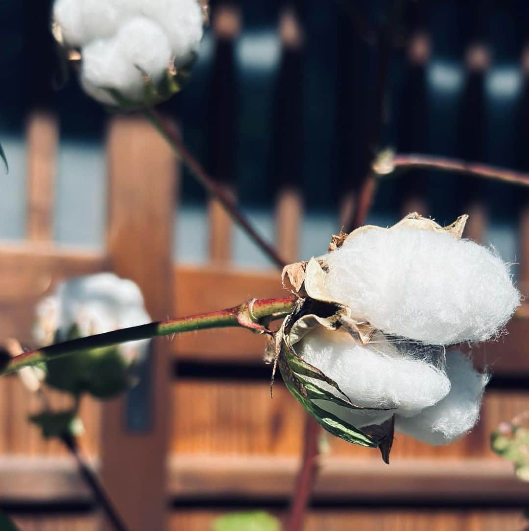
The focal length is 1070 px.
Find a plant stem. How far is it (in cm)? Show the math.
Pixel: (211, 183)
Edge pixels: (145, 108), (282, 266)
Size in pixels = √((282 − 145)² + (266 − 108)²) = 209 px
Physical size ≈ 7.0 cm
Distance = focal length × physical size ÷ size in pixels = 1070 × 7.0 ÷ 209 = 35.8 cm
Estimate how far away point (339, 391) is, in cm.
25.6
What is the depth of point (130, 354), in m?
0.431
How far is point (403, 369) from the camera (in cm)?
25.1
